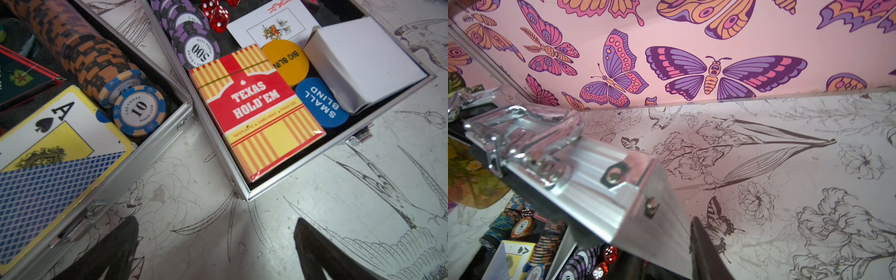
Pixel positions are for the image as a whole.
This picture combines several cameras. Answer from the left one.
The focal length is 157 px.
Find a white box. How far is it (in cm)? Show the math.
Location: (363, 60)
Endpoints: (338, 23), (387, 96)
Size in the image = √((387 − 338)² + (96 − 23)²) = 88 px
Actual size ≈ 7.1 cm
Depth = focal length × actual size / size in the image = 157 × 7.1 / 88 = 12.7 cm
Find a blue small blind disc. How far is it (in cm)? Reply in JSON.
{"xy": [320, 104], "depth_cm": 13.4}
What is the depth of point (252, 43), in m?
0.165
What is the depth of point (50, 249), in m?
0.093
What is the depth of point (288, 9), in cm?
18.1
